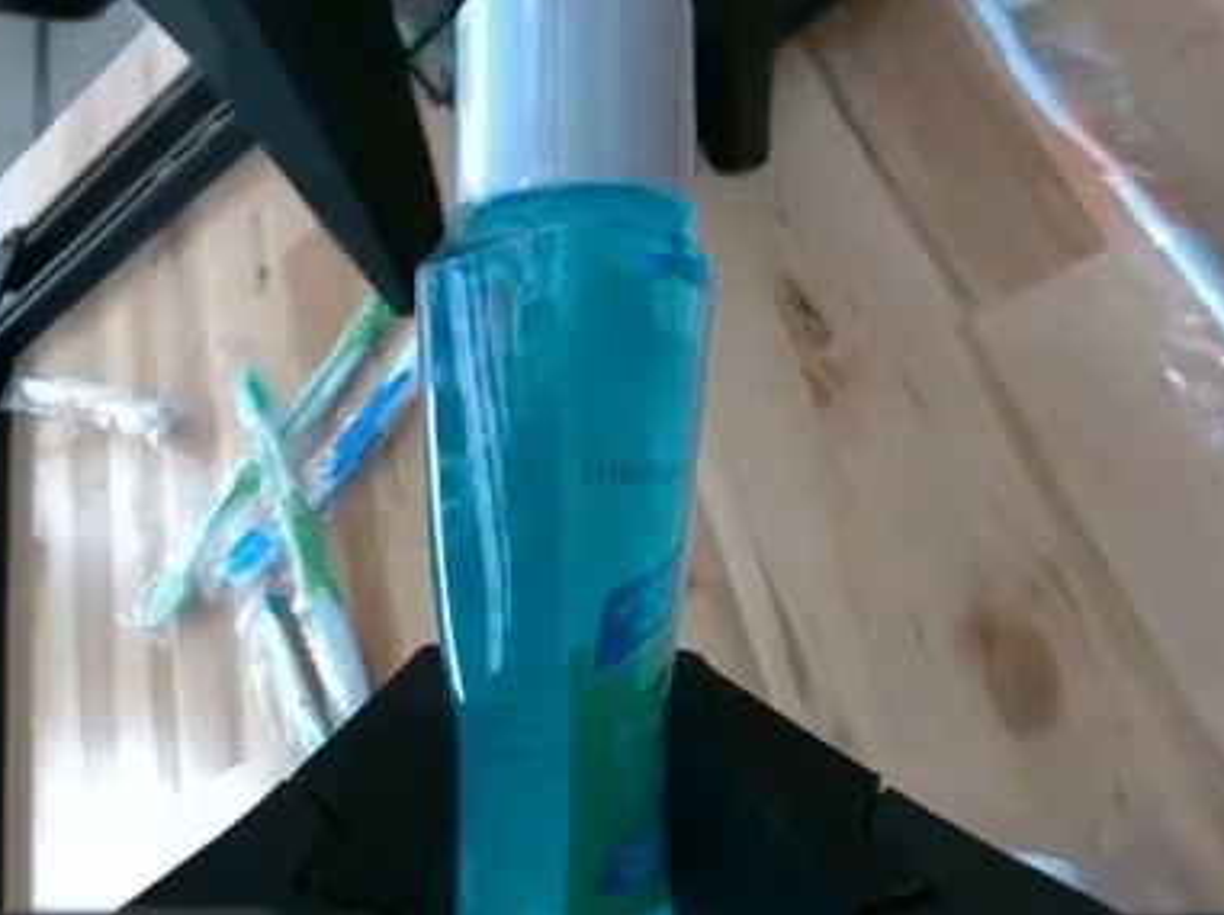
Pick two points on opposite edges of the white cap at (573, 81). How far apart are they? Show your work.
True size ≈ 2.1 cm
Edges: (457, 85), (692, 78)
Size in pixels = √((692 - 457)² + (85 - 78)²) = 235 px
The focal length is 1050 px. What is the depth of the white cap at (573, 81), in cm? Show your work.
Distance from the camera = focal length × true size / size in pixels = 1050 × 2.1 / 235 = 9.4 cm
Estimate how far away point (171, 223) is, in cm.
59.9
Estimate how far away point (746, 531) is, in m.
0.325
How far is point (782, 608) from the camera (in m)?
0.311
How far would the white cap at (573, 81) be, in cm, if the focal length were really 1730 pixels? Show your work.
Distance from the camera = focal length × true size / size in pixels = 1730 × 2.1 / 235 = 15.5 cm
